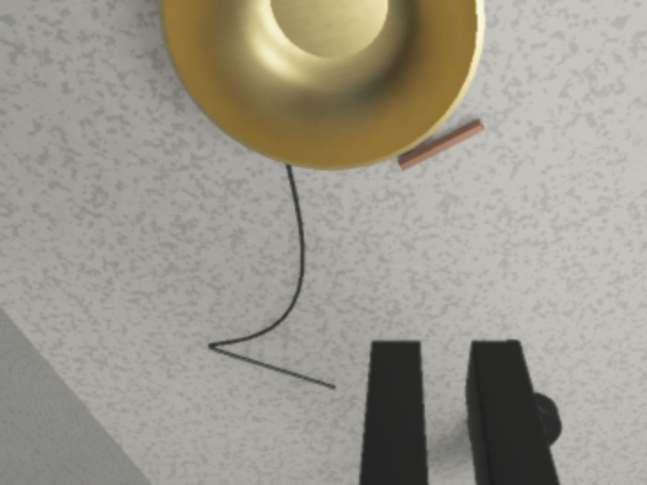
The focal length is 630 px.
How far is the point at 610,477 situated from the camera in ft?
2.184

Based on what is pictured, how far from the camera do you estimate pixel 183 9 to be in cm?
32.6

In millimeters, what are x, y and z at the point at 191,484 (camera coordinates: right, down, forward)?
(-139, 262, 705)

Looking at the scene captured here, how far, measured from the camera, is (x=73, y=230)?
18.74 inches

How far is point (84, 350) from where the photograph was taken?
0.565 meters

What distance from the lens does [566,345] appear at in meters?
0.529

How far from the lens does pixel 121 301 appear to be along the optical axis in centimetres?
52.2

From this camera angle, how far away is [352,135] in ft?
1.215

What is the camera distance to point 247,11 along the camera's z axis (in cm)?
35.4

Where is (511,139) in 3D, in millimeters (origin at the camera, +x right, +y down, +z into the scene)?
(125, -68, 401)
